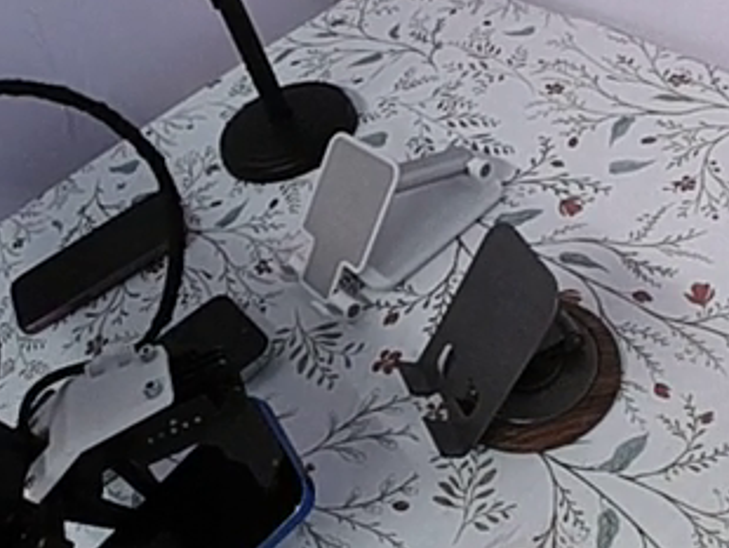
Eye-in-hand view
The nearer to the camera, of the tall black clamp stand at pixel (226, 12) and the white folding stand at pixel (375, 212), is the white folding stand.
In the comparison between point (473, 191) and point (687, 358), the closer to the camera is point (687, 358).
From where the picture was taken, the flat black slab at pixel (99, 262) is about 57.3 centimeters away.
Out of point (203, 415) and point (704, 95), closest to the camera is point (203, 415).
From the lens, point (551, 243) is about 47.0 centimeters away.
